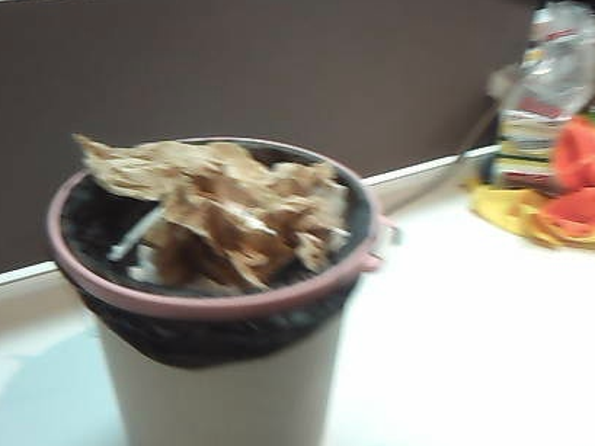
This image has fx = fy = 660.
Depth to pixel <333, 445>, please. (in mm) Depth: 646 millimeters.
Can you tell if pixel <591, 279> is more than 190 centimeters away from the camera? No
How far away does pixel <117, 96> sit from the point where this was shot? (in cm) Its depth is about 79.1 centimeters.
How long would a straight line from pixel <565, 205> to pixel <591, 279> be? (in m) It's about 0.141 meters.
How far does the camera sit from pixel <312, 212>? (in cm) About 49.4 centimeters.
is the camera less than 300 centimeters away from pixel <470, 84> Yes
